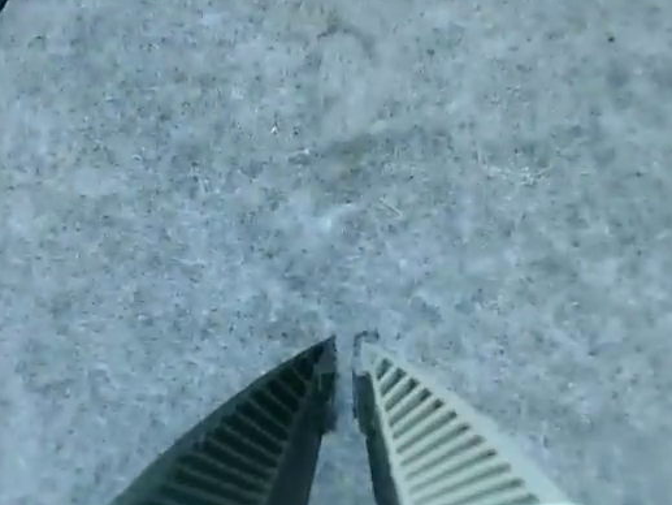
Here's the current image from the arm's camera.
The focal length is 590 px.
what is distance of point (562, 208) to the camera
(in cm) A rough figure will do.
Somewhere near 13 centimeters.
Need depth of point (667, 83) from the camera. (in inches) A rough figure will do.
5 inches.
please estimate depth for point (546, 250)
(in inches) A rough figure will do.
5 inches or so.
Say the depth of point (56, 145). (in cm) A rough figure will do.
17 centimeters, roughly.
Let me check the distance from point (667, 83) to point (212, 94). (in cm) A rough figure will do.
About 11 centimeters apart.
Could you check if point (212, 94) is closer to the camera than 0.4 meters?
yes
